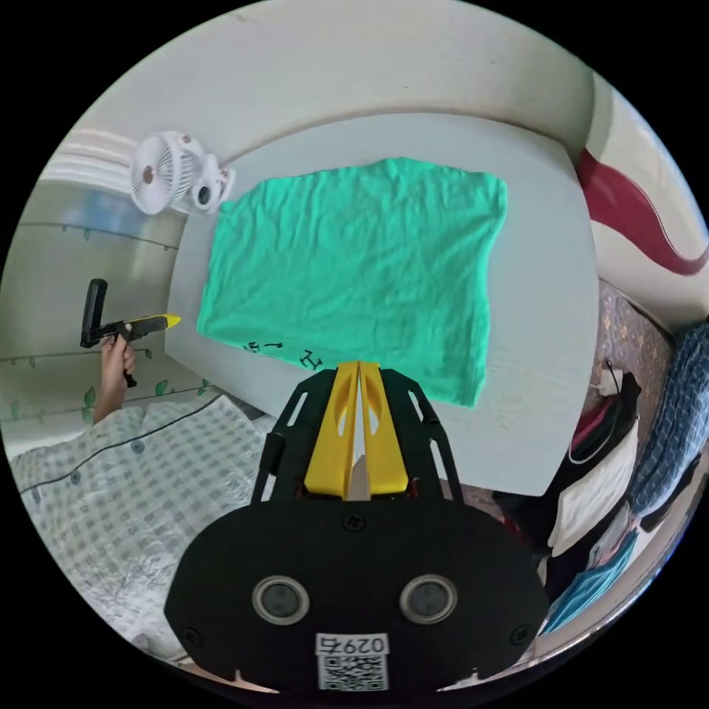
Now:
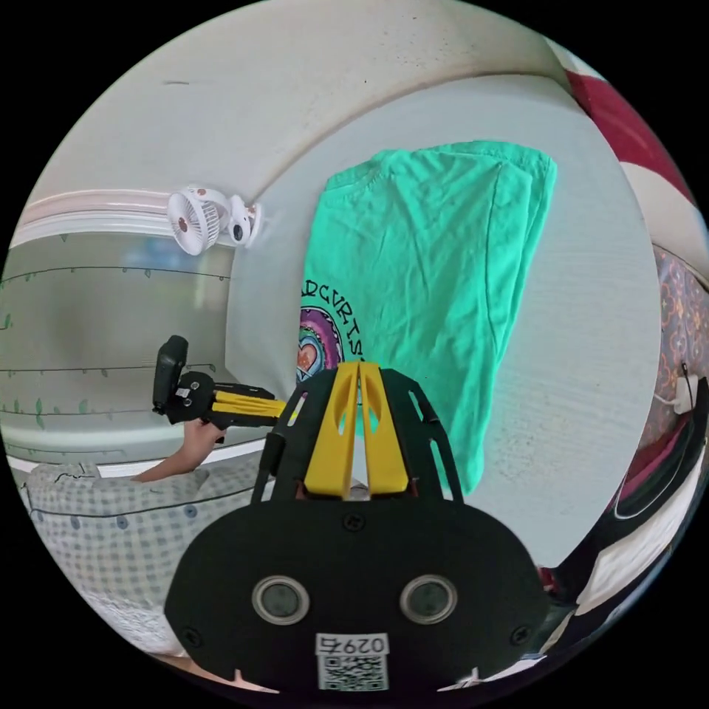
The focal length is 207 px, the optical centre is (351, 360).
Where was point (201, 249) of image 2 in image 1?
[163, 207]
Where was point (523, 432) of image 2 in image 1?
[506, 388]
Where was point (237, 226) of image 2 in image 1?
[205, 188]
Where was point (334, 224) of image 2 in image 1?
[350, 205]
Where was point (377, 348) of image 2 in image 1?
[396, 324]
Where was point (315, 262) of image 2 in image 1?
[323, 237]
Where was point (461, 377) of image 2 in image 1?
[472, 348]
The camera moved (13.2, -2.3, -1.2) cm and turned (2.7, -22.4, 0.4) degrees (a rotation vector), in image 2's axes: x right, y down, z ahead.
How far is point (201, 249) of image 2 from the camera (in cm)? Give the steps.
Same point in image 1: (163, 207)
Lens distortion: too large to triangulate
Depth: about 48.1 cm
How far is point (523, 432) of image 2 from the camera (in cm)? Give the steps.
Same point in image 1: (506, 388)
Lens distortion: too large to triangulate
Depth: about 15.4 cm
